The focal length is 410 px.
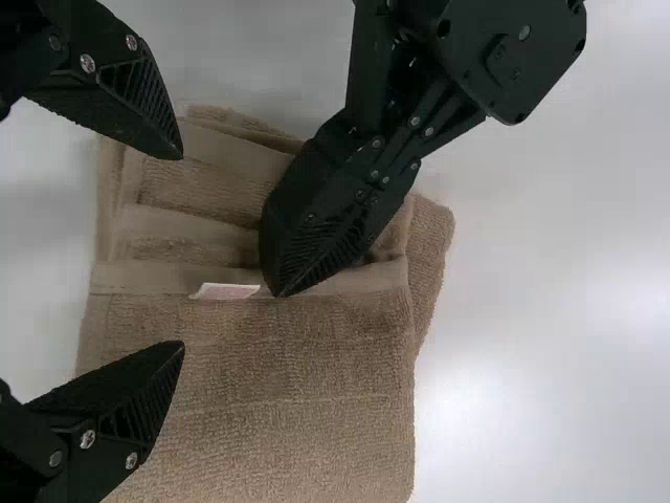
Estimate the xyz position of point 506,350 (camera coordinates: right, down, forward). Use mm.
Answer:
(137, 84, 338)

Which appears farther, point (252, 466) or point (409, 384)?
point (409, 384)

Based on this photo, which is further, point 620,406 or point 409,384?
point 620,406

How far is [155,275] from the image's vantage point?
221 millimetres

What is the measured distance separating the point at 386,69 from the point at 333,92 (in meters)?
0.113

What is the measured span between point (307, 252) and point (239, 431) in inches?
4.11

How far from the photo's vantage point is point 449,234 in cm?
28.8

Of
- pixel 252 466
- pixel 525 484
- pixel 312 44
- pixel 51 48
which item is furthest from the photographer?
pixel 525 484

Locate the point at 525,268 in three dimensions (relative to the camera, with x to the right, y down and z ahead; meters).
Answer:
(0.152, 0.016, 0.338)

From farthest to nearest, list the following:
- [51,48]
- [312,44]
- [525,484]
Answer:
[525,484] → [312,44] → [51,48]

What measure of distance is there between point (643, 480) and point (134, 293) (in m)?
0.527

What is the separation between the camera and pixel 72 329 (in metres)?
0.217

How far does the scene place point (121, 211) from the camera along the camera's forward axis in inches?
8.34

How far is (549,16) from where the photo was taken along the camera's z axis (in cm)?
15.7

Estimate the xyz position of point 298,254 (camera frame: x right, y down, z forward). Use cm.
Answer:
(-2.1, 0.3, 21.3)

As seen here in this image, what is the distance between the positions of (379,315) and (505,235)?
0.135 metres

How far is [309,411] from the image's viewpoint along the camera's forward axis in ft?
0.780

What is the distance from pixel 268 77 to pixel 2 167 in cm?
14.6

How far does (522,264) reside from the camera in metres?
0.337

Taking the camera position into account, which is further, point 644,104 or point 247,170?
point 644,104

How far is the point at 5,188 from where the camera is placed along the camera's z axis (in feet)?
0.657

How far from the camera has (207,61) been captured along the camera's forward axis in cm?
23.9

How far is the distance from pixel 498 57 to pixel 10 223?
0.777 ft
